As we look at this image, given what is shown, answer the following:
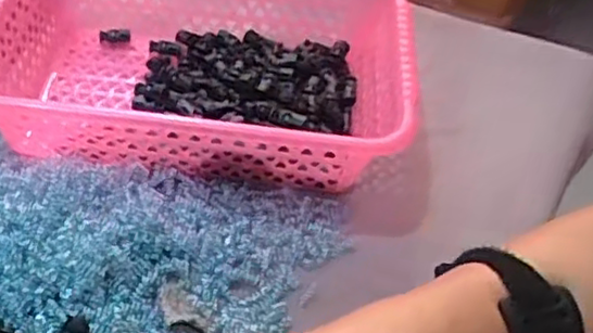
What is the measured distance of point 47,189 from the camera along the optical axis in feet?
1.42

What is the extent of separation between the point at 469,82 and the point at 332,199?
0.21 metres

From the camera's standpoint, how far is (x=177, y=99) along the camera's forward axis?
539mm

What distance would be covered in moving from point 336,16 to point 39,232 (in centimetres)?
32.1

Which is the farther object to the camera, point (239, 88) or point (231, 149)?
point (239, 88)

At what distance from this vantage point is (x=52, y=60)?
1.892 feet

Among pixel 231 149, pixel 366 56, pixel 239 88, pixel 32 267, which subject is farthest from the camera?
pixel 366 56

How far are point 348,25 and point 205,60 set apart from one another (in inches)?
4.84

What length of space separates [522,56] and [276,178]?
28.6 cm

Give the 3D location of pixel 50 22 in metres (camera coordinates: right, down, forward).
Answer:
(-0.214, -0.126, 0.581)

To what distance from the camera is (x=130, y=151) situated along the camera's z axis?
478 millimetres

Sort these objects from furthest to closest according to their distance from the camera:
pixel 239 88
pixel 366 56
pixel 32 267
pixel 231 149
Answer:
pixel 366 56, pixel 239 88, pixel 231 149, pixel 32 267

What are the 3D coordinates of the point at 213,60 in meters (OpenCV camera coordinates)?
(-0.071, -0.087, 0.575)

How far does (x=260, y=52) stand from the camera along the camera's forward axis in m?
0.58

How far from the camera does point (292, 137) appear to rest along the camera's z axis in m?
0.44

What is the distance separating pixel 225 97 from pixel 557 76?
12.01 inches

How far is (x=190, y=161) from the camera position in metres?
0.48

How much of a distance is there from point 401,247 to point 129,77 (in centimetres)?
26.5

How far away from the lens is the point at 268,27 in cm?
62.3

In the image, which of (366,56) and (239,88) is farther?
(366,56)

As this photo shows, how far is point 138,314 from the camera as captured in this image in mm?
407

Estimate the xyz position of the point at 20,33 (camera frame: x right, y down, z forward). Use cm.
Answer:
(-21.9, -10.7, 52.6)
